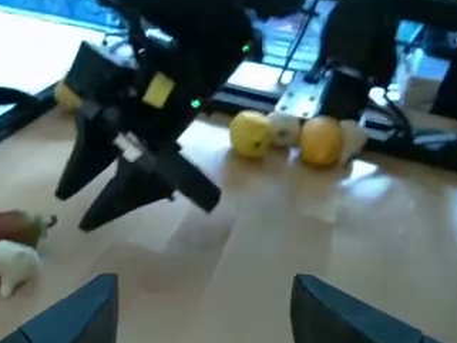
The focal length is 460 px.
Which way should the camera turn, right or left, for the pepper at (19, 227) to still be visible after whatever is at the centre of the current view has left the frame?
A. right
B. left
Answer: B. left
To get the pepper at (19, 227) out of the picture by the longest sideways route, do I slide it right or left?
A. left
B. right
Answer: B. right
